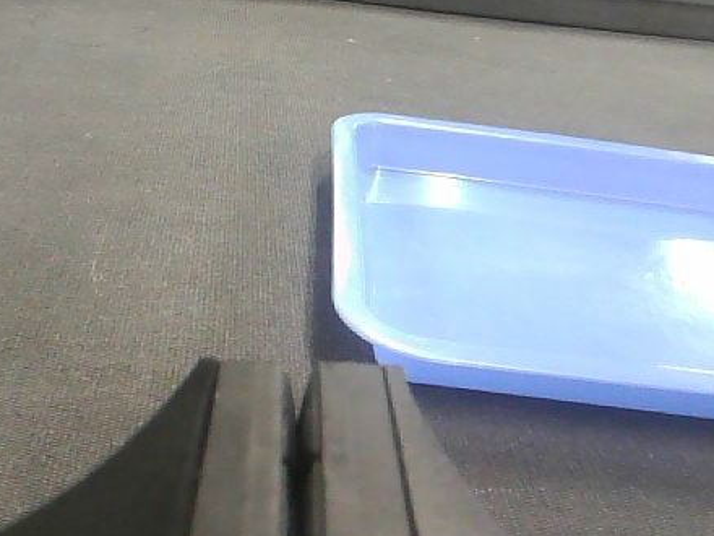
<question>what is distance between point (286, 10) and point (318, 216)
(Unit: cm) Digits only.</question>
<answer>45.9</answer>
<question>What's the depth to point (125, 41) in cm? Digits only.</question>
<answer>69.7</answer>
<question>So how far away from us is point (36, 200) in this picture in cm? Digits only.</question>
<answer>43.2</answer>
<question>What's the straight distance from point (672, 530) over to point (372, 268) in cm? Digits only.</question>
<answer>18.4</answer>
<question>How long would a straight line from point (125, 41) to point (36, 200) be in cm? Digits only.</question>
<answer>31.3</answer>
